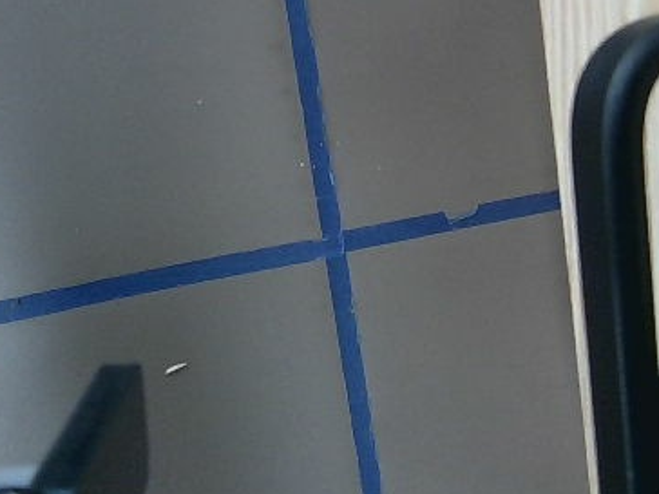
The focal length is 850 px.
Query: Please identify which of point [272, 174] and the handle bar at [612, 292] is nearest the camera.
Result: Should be the handle bar at [612, 292].
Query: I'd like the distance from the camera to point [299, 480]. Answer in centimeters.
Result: That's 39.9 centimeters.
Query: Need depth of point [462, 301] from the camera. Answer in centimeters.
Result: Approximately 39.6 centimeters.
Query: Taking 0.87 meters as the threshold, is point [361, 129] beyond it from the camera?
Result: nope
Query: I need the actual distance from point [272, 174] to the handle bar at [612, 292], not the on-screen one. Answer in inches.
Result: Best guess: 9.7 inches.
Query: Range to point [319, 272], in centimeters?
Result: Around 38.2 centimeters.
